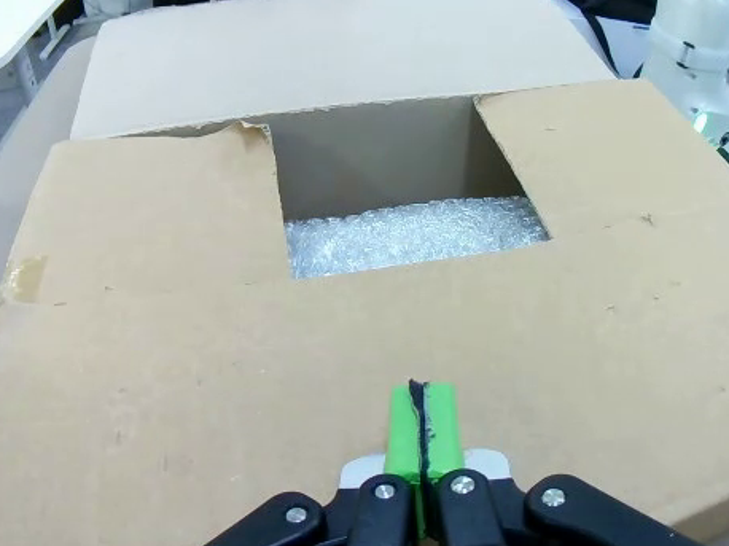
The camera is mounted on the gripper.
1. From where the camera sits, does the spot at (725, 257) lie nearer than the spot at (72, 40)? Reply YES or NO.
YES
2. What depth would a depth sensor at the camera report for the spot at (2, 386)? [m]
approximately 0.173 meters
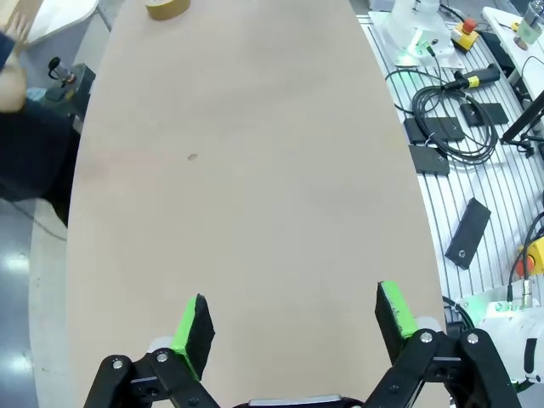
3. What depth would a depth sensor at the camera report for the spot at (117, 164)? [m]
approximately 0.492 meters
